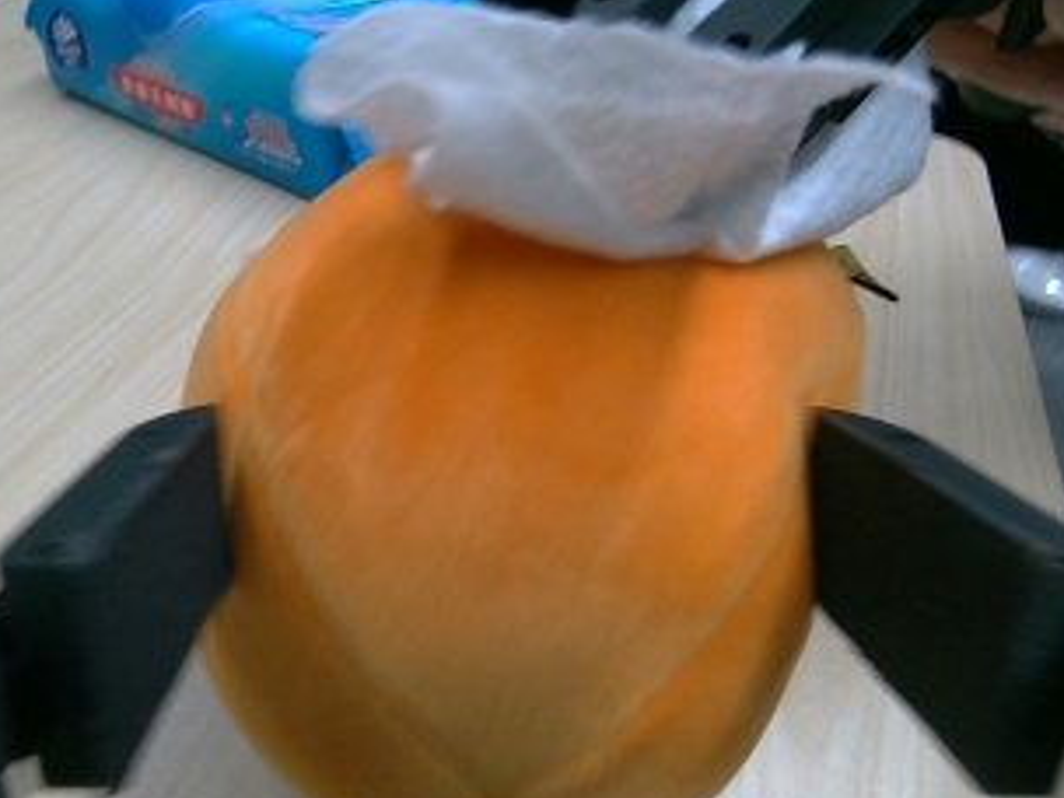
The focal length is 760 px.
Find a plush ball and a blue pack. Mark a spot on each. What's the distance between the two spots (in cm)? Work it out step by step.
Plush ball: pixel (502, 635), depth ~ 7.4 cm
Blue pack: pixel (180, 50), depth ~ 30.8 cm
Offset across the image ~ 20.0 cm
Depth offset = 30.8 - 7.4 = 23.4 cm
Total distance = sqrt(offset across the image**2 + depth offset**2) = sqrt(20.0**2 + 23.4**2) = 30.8 cm
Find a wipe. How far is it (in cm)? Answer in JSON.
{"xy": [607, 134], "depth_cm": 8.0}
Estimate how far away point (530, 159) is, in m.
0.081
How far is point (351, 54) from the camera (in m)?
0.078
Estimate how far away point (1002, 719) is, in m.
0.064
